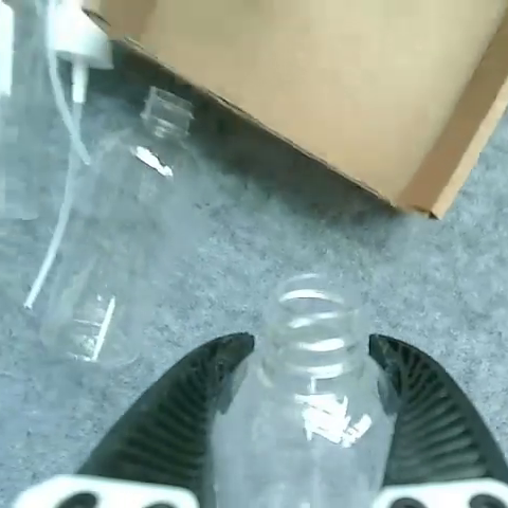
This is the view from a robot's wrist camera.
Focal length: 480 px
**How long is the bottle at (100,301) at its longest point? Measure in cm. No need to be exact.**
13

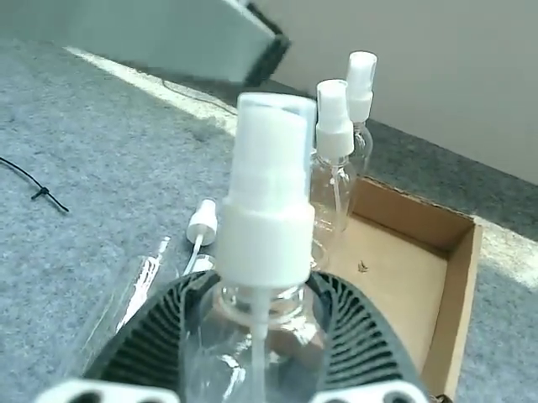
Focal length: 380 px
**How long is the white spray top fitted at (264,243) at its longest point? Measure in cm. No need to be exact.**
5

